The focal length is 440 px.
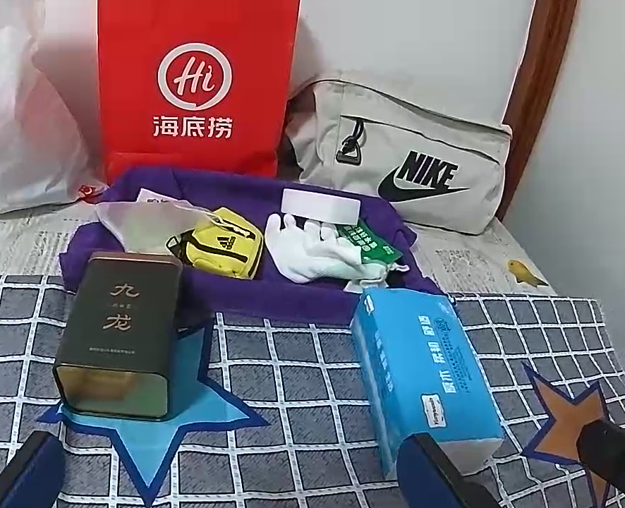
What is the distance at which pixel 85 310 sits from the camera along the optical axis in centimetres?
27.5

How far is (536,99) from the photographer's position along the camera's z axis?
726 mm

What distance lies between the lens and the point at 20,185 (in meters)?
0.406

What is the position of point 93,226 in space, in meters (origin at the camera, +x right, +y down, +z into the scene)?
(-0.213, -0.032, 0.388)

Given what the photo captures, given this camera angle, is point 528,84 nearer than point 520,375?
No

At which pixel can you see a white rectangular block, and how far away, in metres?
(322, 207), 0.504 metres

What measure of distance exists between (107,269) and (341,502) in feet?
0.818

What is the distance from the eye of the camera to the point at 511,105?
0.765m

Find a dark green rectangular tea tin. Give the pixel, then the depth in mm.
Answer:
(120,336), 264 mm

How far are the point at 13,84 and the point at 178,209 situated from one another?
22.4 centimetres

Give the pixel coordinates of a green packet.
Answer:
[369,243]

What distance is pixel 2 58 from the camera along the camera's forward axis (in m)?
0.315

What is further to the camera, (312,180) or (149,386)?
(312,180)

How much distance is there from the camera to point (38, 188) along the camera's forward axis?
42.6cm

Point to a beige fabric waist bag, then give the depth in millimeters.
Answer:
(408,151), 568 millimeters

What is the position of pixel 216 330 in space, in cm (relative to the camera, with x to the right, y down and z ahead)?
(-8.3, 6.6, 36.7)

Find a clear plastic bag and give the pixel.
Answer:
(137, 221)

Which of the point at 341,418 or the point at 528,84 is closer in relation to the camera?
the point at 341,418

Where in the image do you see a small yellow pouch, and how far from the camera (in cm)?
(225, 250), 41.8 cm

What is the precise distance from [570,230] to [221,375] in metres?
0.684

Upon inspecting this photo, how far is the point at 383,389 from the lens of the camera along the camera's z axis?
314mm

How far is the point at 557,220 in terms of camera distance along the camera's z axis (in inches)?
28.80

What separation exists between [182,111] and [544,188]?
0.664m
